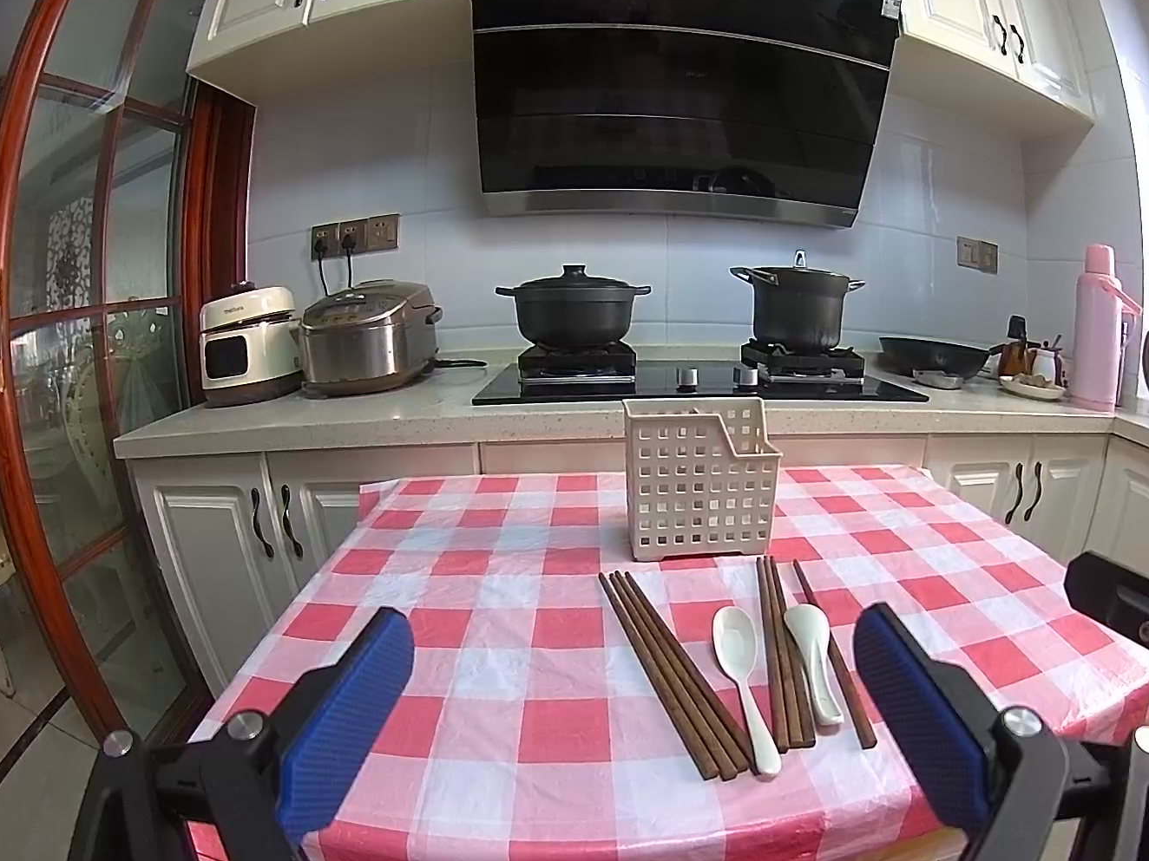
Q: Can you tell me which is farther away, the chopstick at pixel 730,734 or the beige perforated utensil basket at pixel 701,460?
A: beige perforated utensil basket
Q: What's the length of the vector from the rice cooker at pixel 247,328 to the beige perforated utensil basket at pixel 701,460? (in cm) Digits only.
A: 96.6
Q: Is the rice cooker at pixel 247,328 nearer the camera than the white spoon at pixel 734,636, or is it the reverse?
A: white spoon
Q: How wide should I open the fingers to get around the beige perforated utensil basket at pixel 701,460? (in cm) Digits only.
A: 14.5
